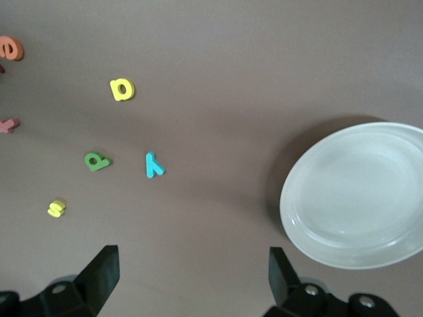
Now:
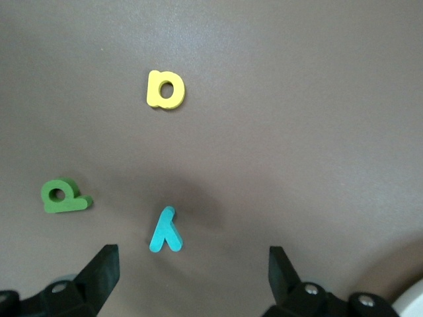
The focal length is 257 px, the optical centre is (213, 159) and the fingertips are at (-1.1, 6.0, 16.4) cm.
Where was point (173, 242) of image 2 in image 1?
[158, 170]
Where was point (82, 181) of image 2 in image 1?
[103, 150]
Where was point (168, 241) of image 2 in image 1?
[155, 170]
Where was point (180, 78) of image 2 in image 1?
[127, 80]
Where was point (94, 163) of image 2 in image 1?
[104, 139]
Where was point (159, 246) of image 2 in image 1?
[152, 174]
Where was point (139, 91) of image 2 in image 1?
[109, 94]
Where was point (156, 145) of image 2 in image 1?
[130, 120]
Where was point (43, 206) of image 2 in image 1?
[88, 168]
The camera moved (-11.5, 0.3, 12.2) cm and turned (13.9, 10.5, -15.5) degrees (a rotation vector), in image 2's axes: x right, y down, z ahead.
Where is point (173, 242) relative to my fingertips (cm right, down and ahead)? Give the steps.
In image 1: (158, 170)
Lens distortion: small
Without the rotation = (158, 170) rotated by (-13.9, -10.5, 15.5) degrees = (94, 213)
Shift in x = 94 - 173 = -79 px
Pixels from centre = 94 - 213 = -119 px
Depth = (focal length * move right - pixels from centre * move ahead) / shift = (257 * (-11.5) - (-119) * 12.2) / (-79) = (-2955.5 - (-1451.8)) / (-79) = -1503.7 / (-79) = 19.0 cm
Right of the camera = (x - centre x) * depth / focal length = (173 - 213) * 19.0 / 257 = -3.0 cm
Down from the camera = (y - centre y) * depth / focal length = (242 - 159) * 19.0 / 257 = 6.1 cm
Offset = (right, down, depth) - fingertips = (-3.0, 6.1, 19.0) - (-1.1, 6.0, 16.4) = (-1.9, 0.1, 2.6) cm
If I closed now, would that point be between the fingertips? no
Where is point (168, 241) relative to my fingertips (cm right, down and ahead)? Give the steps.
In image 1: (155, 170)
Lens distortion: small
Without the rotation = (155, 170) rotated by (-13.9, -10.5, 15.5) degrees = (90, 212)
Shift in x = 90 - 168 = -78 px
Pixels from centre = 90 - 213 = -123 px
Depth = (focal length * move right - pixels from centre * move ahead) / shift = (257 * (-11.5) - (-123) * 12.2) / (-78) = (-2955.5 - (-1500.6)) / (-78) = -1454.9 / (-78) = 18.7 cm
Right of the camera = (x - centre x) * depth / focal length = (168 - 213) * 18.7 / 257 = -3.3 cm
Down from the camera = (y - centre y) * depth / focal length = (241 - 159) * 18.7 / 257 = 6.0 cm
Offset = (right, down, depth) - fingertips = (-3.3, 6.0, 18.7) - (-1.1, 6.0, 16.4) = (-2.2, 0.0, 2.3) cm
If I closed now, would that point be between the fingertips? no
